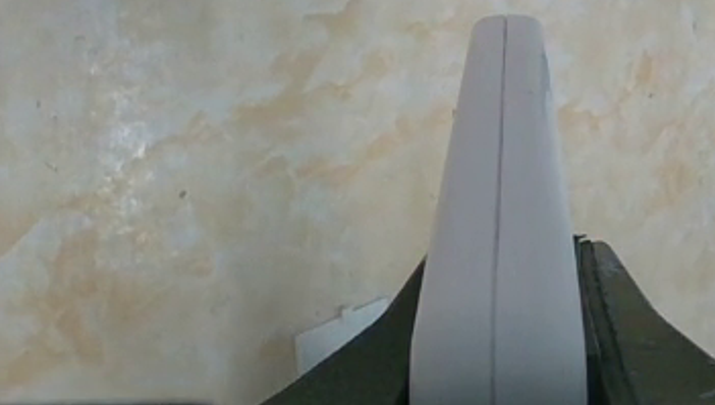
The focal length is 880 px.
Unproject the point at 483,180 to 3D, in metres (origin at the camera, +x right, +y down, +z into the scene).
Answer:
(0.017, -0.003, 0.113)

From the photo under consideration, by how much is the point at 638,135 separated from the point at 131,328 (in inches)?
11.82

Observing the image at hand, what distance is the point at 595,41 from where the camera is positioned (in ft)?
1.466

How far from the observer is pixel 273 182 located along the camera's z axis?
34.2cm

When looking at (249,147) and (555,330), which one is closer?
(555,330)

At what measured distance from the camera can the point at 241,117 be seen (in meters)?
0.328

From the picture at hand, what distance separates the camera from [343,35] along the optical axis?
349mm

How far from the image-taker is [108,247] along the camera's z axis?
0.308 meters

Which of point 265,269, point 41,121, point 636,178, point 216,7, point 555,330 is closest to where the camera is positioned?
point 555,330

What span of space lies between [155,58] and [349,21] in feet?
0.263

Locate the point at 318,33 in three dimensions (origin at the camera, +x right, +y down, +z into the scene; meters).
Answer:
(-0.014, -0.065, 0.342)

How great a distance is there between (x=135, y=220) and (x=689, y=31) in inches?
13.74

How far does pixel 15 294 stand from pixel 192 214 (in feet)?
0.198

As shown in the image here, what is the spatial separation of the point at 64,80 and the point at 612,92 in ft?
0.940

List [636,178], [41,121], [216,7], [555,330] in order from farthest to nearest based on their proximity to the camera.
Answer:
[636,178] → [216,7] → [41,121] → [555,330]

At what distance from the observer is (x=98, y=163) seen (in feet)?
0.985

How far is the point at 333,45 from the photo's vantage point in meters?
0.346

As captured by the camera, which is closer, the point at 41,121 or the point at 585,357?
the point at 585,357

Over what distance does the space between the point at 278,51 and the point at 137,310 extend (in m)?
0.103

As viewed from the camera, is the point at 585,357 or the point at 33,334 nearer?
the point at 585,357

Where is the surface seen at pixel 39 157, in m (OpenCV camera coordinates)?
(-0.094, -0.014, 0.289)

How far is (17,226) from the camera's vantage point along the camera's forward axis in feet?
0.947

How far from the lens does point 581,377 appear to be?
8.2 cm
